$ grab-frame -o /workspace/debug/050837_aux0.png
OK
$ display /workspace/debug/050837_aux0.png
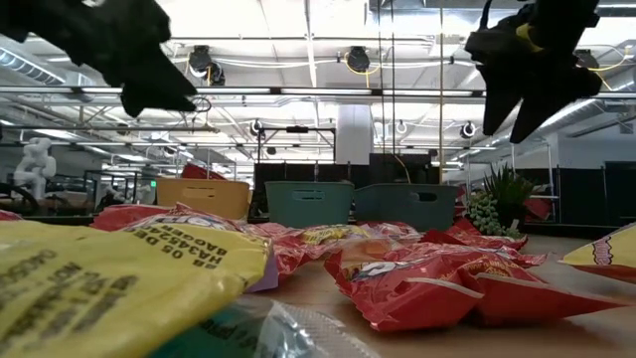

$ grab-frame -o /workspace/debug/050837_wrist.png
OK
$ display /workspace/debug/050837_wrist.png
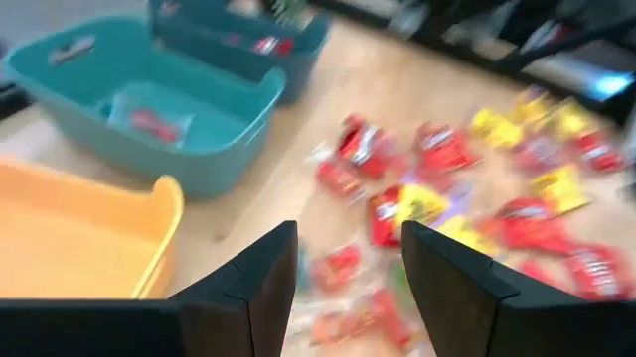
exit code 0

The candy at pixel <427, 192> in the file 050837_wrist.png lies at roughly fourteen inches from the camera.
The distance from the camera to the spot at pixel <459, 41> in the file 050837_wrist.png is twenty-four inches.
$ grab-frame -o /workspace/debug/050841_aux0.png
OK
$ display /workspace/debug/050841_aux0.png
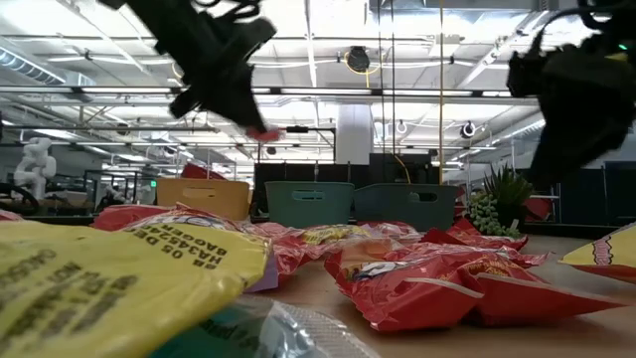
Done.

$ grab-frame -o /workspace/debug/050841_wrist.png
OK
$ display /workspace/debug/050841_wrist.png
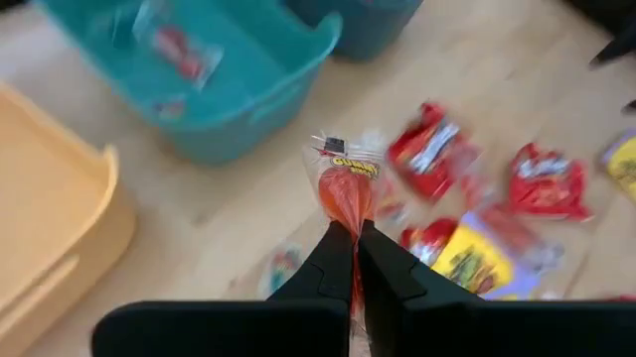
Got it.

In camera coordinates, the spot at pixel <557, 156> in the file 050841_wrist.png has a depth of twelve inches.
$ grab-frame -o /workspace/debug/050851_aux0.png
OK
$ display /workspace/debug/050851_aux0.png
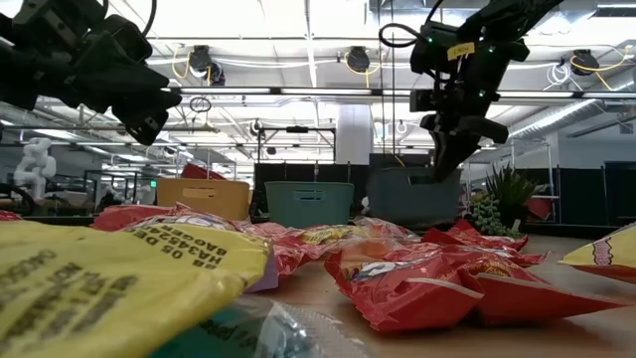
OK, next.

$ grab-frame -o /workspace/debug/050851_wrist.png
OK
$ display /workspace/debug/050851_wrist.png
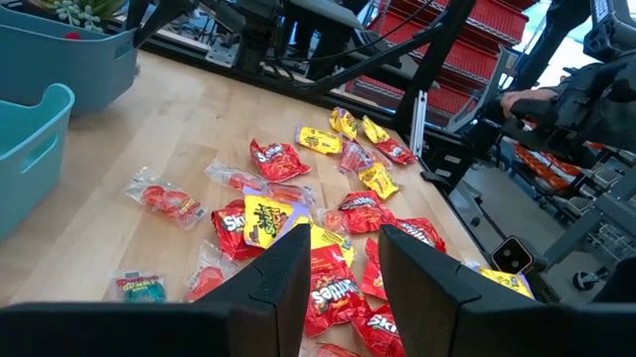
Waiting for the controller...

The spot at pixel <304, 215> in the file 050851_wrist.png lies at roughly fourteen inches from the camera.
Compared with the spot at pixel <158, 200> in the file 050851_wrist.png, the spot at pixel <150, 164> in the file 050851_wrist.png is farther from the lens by two inches.
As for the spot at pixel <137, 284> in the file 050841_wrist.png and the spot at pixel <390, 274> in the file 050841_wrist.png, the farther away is the spot at pixel <137, 284> in the file 050841_wrist.png.
